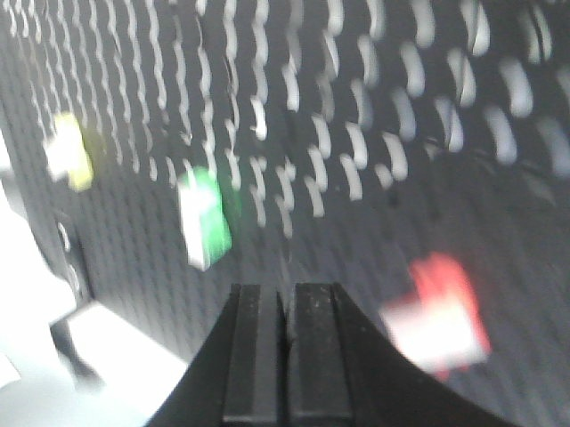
The distance between the lens and pixel column 306, row 245 is 22 cm.
From where the picture was taken, pixel column 134, row 113 is about 26 cm away.
Relative to the camera, pixel column 539, row 405 sits at a depth of 19 cm.
The actual distance between pixel column 539, row 405 and pixel column 306, row 245 is close to 12 cm.
From where the picture was taken, pixel column 454, row 275 is about 19 cm away.
Seen from the camera, pixel column 30, row 71 lies further off than pixel column 514, row 346 by about 13 cm.
From pixel column 134, row 113 to pixel column 30, row 71 it is 12 cm.
Looking through the camera, pixel column 56, row 100 is about 31 cm away.
